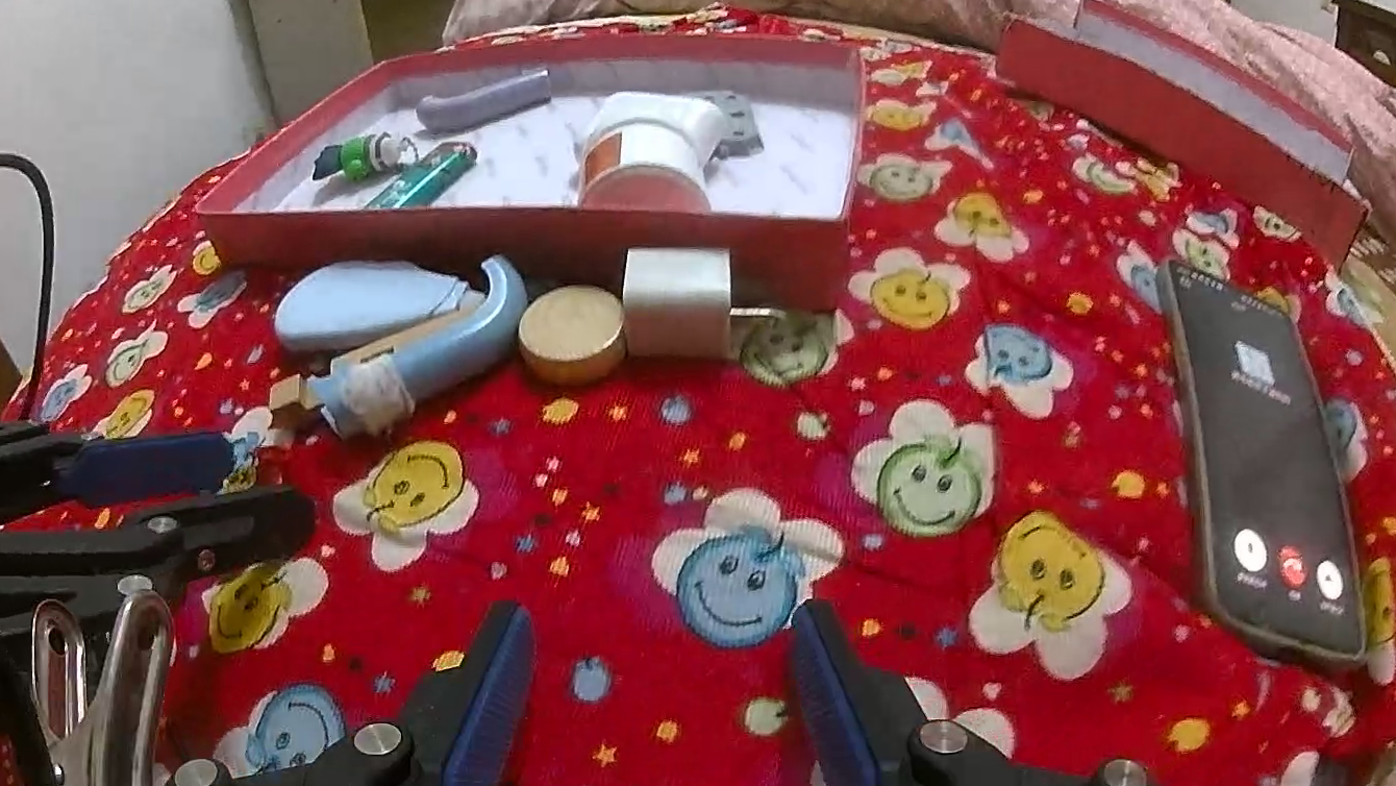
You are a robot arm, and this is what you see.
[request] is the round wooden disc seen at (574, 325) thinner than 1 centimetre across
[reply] no
